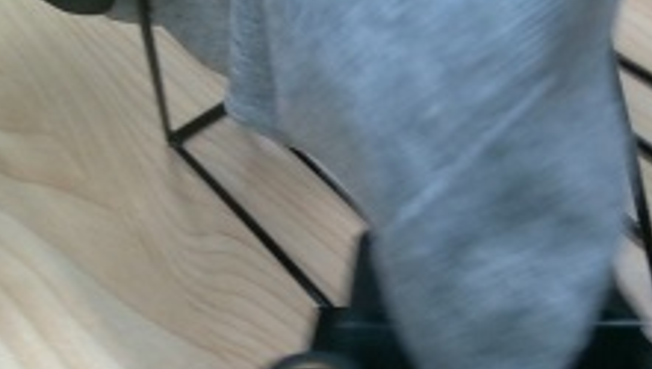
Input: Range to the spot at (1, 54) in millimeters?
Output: It's 321 millimetres away.
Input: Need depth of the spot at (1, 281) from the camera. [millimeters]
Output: About 239 millimetres.
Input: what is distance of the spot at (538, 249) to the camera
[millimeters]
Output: About 70 millimetres from the camera.
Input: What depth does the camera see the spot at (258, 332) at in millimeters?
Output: Approximately 209 millimetres.
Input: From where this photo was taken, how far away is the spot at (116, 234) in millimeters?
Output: It's 244 millimetres away.
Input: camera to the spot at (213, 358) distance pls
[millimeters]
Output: 206 millimetres.
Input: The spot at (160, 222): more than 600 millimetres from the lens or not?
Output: No
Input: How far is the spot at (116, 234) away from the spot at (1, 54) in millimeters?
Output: Looks like 131 millimetres.
